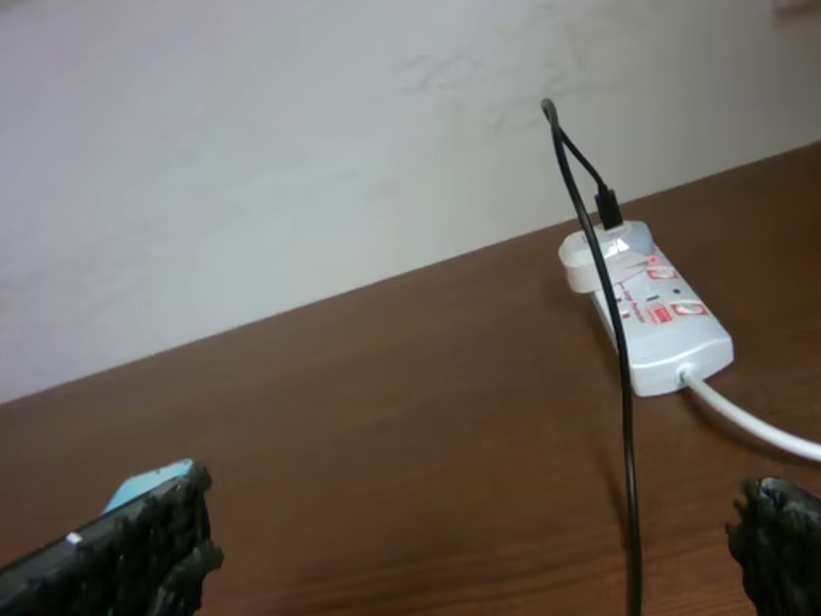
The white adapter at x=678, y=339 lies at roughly three hundred forty-one millimetres from the camera.
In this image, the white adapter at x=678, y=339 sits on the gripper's right.
